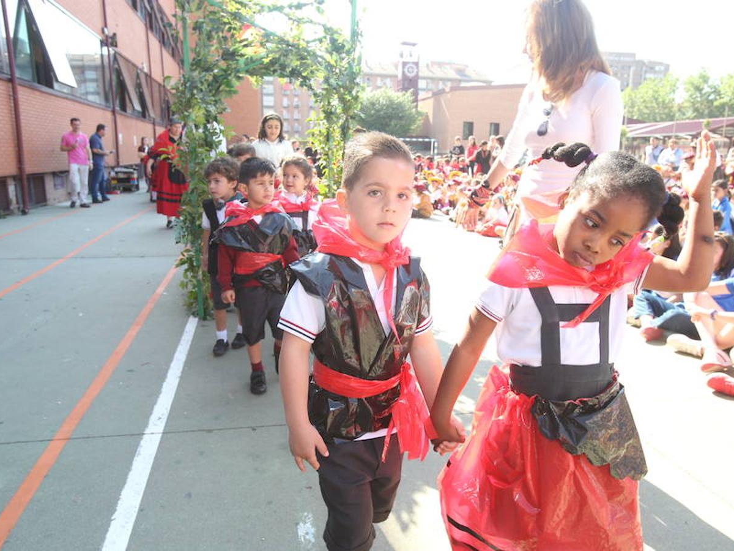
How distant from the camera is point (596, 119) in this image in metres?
2.57

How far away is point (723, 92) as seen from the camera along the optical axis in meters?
74.9

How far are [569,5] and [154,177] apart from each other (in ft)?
32.5

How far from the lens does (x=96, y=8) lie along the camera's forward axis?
1613cm

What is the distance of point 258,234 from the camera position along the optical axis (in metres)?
3.71

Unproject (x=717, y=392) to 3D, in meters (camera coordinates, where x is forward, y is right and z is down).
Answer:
(3.85, 2.57, 0.86)

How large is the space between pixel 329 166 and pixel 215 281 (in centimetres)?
259

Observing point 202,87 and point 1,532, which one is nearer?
point 1,532

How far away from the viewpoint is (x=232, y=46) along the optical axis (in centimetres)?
479

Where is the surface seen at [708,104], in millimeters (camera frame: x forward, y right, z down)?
(78186, 50870, -25434)

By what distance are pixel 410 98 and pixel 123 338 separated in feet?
189

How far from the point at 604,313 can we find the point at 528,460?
1.79 ft

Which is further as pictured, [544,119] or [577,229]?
[544,119]

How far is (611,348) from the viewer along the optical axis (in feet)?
5.86

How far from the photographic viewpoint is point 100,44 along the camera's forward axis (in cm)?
1650

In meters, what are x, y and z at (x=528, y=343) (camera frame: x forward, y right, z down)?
(1.71, 0.53, 0.22)

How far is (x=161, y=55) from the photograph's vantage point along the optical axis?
26.7 metres

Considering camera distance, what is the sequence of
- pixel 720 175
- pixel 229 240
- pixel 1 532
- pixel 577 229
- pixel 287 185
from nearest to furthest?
pixel 577 229
pixel 1 532
pixel 229 240
pixel 287 185
pixel 720 175

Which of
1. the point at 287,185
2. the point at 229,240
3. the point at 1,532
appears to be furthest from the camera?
the point at 287,185

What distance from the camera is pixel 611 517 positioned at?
1.64 meters

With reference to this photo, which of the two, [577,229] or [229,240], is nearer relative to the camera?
[577,229]

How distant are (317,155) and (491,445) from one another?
5595 mm

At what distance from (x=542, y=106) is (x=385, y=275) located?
57.4 inches
